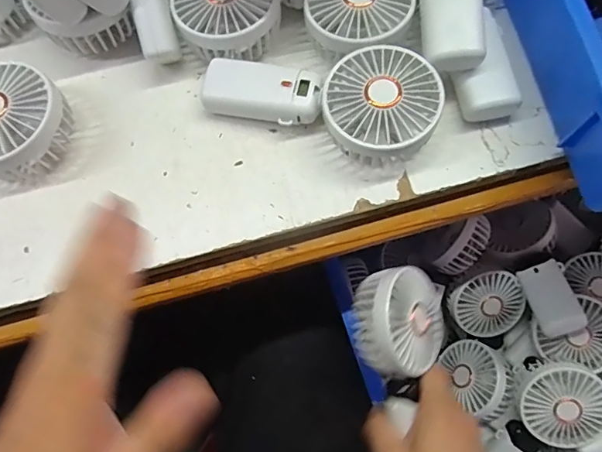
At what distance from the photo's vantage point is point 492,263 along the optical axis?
1.852 ft

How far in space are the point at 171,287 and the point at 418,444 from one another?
0.225 metres

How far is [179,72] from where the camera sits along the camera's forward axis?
38.5cm

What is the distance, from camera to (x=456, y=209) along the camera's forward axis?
363 mm

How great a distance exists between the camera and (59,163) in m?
0.356

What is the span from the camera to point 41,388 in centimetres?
20.9

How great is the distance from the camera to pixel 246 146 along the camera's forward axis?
359 millimetres

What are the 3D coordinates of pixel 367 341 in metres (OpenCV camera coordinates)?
(0.054, 0.093, 0.361)

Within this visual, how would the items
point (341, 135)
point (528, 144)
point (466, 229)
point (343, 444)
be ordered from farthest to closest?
point (466, 229) → point (343, 444) → point (528, 144) → point (341, 135)

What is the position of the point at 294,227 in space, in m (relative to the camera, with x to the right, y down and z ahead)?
(-0.005, 0.001, 0.339)

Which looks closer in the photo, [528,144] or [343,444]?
[528,144]

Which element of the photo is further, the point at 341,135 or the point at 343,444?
the point at 343,444

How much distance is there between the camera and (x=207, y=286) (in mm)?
357

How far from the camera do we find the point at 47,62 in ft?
1.319

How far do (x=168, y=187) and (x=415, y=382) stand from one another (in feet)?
0.837

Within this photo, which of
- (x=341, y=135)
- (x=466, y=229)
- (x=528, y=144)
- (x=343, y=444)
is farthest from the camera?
(x=466, y=229)

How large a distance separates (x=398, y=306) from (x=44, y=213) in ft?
0.935

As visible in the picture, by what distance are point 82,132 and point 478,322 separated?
47.4cm

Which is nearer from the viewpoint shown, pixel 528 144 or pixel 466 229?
pixel 528 144

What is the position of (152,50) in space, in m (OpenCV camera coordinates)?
(-0.115, -0.135, 0.344)

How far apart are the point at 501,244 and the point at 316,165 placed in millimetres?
319

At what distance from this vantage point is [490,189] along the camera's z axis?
362mm

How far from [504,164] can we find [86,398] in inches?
12.76
